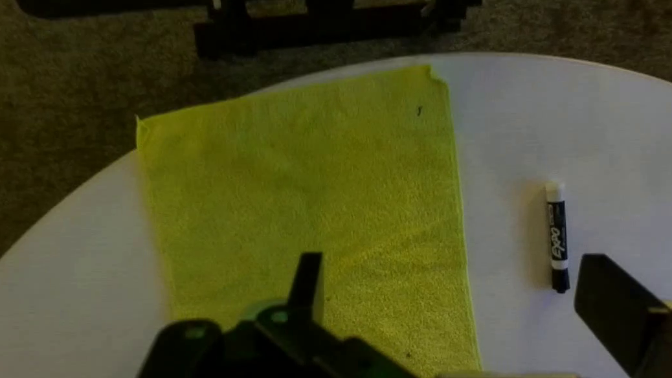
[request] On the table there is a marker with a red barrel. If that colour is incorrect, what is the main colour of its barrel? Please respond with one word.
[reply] Black
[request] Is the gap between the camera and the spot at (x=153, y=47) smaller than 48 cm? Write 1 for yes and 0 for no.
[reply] 0
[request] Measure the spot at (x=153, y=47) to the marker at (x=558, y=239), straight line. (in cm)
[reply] 106.5
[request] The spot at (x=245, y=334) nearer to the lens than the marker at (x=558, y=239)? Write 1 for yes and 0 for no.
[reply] 1
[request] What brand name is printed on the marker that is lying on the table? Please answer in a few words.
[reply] The brand name Expo.
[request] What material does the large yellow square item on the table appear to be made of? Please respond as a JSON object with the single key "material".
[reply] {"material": "fabric"}
